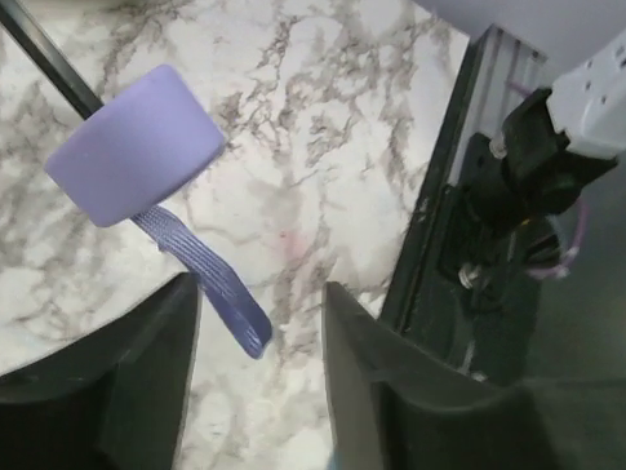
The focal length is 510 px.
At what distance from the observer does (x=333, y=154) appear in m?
0.506

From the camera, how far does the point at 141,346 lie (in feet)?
0.299

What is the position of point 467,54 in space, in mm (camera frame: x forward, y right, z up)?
(674, 202, 237)

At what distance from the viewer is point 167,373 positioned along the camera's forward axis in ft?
0.366

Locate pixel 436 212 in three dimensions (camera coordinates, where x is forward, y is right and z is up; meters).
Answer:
(0.527, 0.126, 0.023)

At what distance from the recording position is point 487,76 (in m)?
0.661

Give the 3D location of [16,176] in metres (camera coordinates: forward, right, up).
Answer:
(0.373, -0.229, 0.045)

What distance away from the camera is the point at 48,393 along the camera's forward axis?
63 mm

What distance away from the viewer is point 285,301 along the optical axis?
418mm

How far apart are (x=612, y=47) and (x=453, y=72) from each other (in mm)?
281

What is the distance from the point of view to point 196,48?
0.496 m

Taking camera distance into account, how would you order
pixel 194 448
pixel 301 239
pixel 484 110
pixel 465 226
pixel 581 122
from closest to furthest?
pixel 194 448 → pixel 581 122 → pixel 301 239 → pixel 465 226 → pixel 484 110

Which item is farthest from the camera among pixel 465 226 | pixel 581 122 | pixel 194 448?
pixel 465 226

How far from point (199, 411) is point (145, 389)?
0.927 feet

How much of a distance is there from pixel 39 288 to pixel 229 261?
0.143 meters

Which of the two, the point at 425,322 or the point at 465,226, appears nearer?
the point at 425,322

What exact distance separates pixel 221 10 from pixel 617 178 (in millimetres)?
532

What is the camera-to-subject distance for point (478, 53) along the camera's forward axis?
26.94 inches

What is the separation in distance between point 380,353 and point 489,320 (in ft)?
1.422

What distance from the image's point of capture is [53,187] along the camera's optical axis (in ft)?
1.250

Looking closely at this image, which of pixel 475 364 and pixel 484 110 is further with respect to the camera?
pixel 484 110

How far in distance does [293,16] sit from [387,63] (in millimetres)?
123

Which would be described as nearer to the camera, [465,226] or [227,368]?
[227,368]
